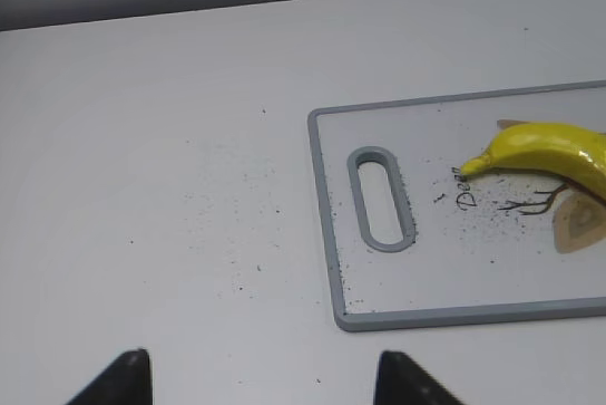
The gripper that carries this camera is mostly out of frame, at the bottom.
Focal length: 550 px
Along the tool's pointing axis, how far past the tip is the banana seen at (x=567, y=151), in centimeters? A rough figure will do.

Estimated 31 centimeters.

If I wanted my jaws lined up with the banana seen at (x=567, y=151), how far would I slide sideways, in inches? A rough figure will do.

9 inches right, more or less.

